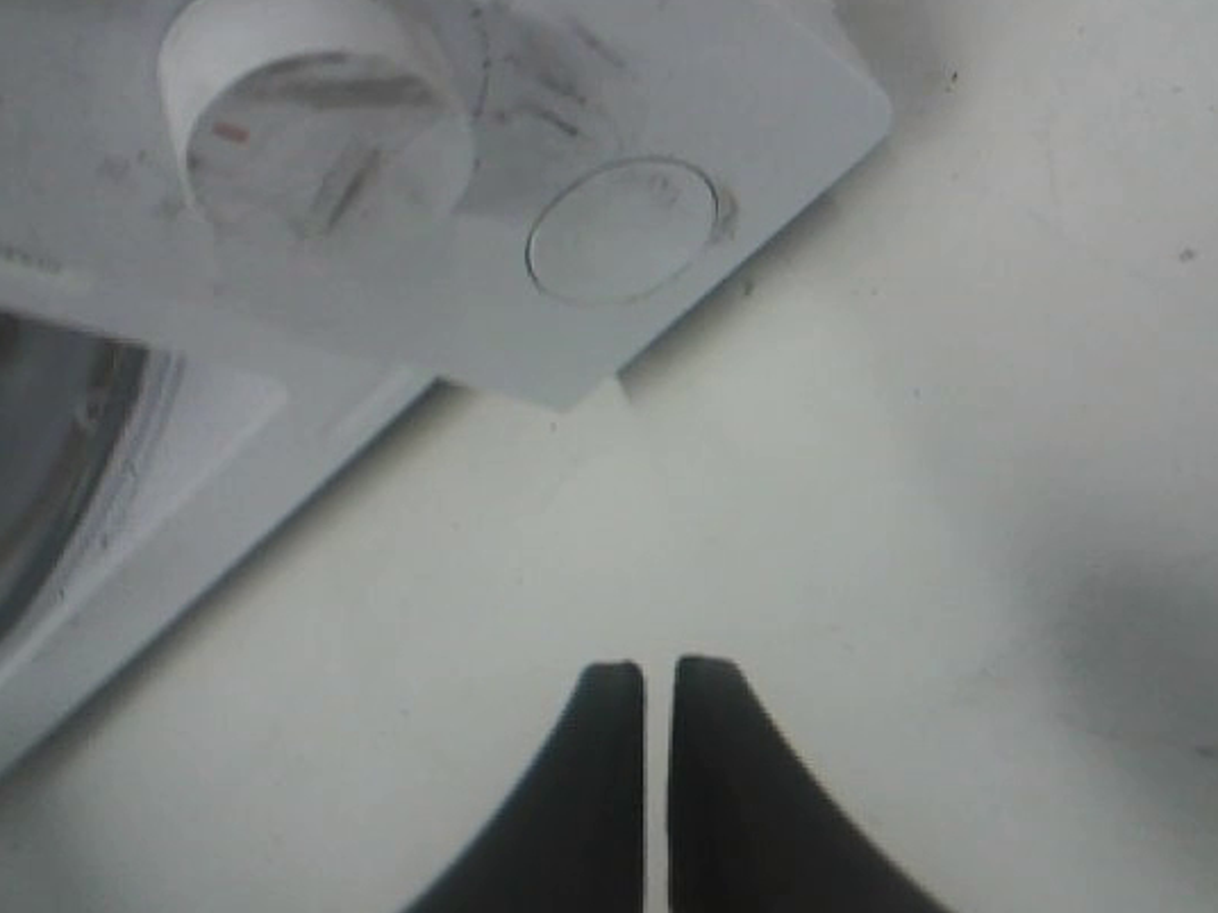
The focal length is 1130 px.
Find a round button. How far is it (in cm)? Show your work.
Position in the image: (628, 228)
Edges: (539, 287), (704, 177)
Apparent span = sqrt((704 - 539)**2 + (287 - 177)**2) = 198 px
Actual span ~ 3.5 cm
Depth = focal length * actual span / apparent span = 1130 * 3.5 / 198 = 20.0 cm
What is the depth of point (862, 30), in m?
0.233
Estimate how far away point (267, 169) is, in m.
0.141
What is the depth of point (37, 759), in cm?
40.4
